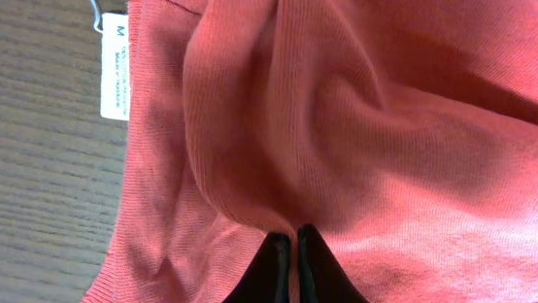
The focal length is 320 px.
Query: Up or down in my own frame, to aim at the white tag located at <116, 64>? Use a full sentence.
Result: Aiming the end effector at the white tag located at <116, 64> requires, in the camera image, a move up.
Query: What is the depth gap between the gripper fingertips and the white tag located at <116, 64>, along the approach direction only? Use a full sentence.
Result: For the fingertips to be even with the white tag located at <116, 64>, the arm must advance 2.3 centimetres.
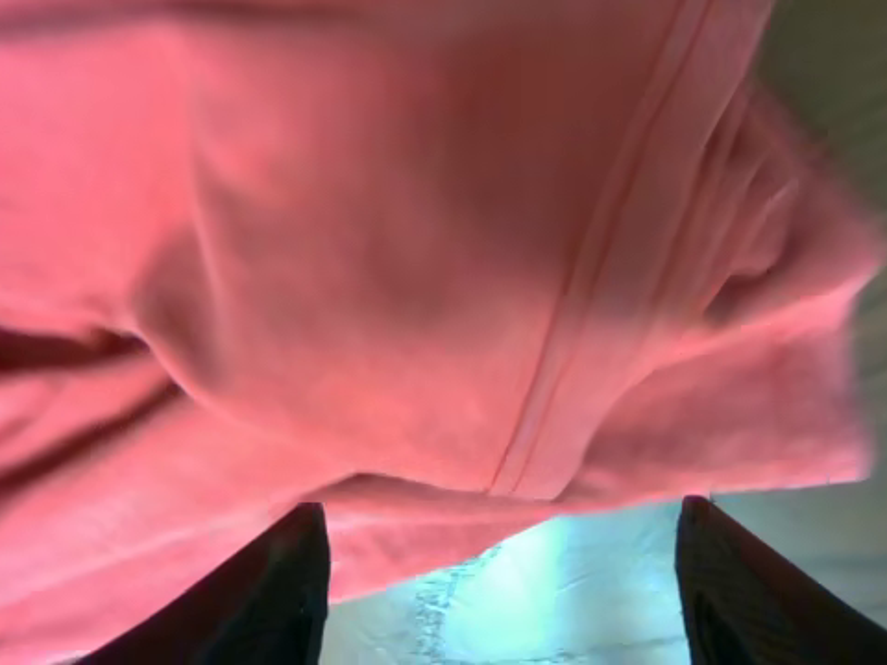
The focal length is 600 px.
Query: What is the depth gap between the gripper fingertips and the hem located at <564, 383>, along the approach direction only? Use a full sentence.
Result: For the fingertips to be even with the hem located at <564, 383>, the arm must advance 6.5 centimetres.
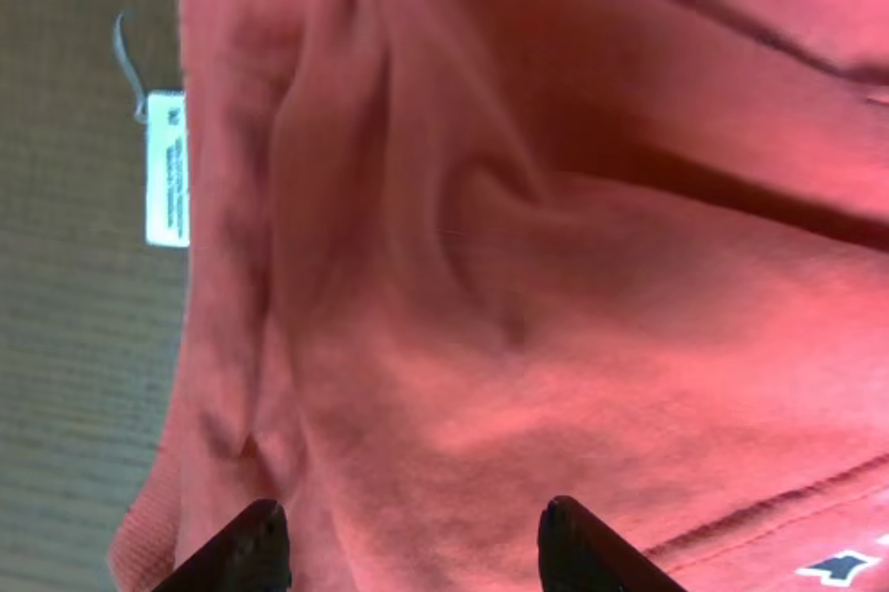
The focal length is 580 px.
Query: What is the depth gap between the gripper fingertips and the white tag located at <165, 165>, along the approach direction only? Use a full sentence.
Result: For the fingertips to be even with the white tag located at <165, 165>, the arm must advance 5.7 centimetres.
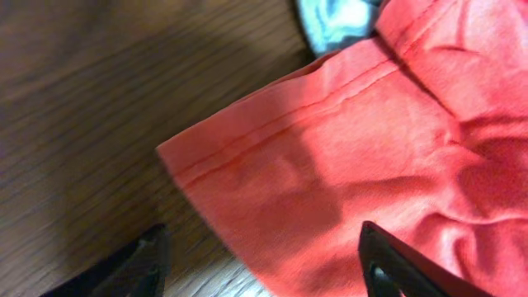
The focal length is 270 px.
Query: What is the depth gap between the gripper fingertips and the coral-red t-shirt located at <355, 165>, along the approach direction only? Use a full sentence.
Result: For the fingertips to be even with the coral-red t-shirt located at <355, 165>, the arm must advance 3.0 centimetres.
